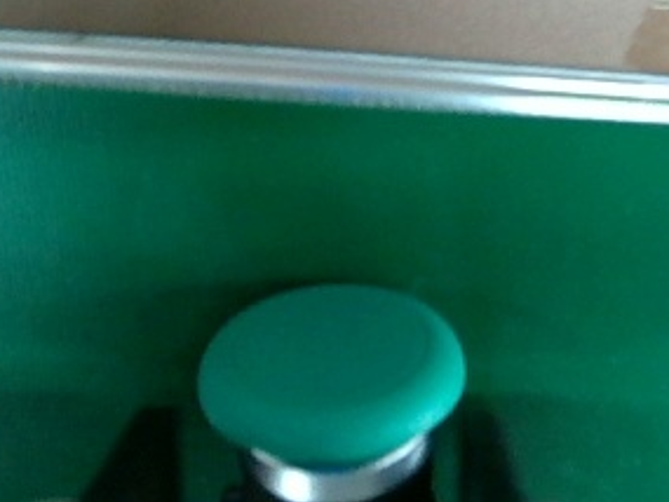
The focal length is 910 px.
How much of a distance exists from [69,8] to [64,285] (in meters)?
0.078

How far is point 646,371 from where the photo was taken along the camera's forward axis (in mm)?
158

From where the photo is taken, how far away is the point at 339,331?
145 millimetres

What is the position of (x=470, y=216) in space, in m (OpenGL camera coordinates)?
(0.022, 0.006, -0.147)

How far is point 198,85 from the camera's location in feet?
0.458

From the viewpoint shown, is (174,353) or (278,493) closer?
(278,493)

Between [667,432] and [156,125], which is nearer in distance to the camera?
[156,125]

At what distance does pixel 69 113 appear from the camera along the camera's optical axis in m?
0.143

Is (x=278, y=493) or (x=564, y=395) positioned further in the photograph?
(x=564, y=395)

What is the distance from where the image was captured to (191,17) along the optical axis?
0.202m

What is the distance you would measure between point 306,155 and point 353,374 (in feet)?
0.113

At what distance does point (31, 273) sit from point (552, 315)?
0.286 feet

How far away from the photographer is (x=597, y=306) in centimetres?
15.3

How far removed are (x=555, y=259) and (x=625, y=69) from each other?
2.86 inches

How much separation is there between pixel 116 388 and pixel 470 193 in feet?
0.229

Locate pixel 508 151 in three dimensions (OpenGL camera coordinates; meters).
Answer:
(0.028, 0.016, -0.142)

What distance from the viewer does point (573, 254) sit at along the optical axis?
0.490ft

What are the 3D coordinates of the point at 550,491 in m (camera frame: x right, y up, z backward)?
(0.039, -0.043, -0.169)

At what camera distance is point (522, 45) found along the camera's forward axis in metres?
0.200

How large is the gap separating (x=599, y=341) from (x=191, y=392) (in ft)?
0.232

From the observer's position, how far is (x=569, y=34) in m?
0.198
